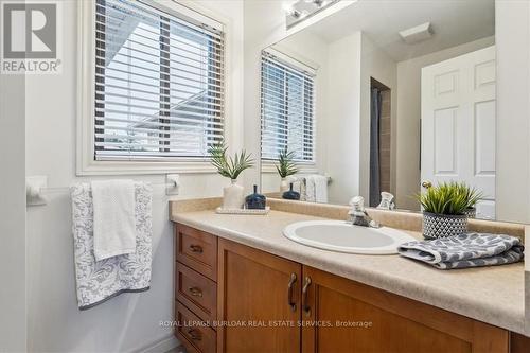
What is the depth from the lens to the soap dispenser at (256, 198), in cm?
165.8
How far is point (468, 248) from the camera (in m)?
0.780
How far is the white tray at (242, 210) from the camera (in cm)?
160.9
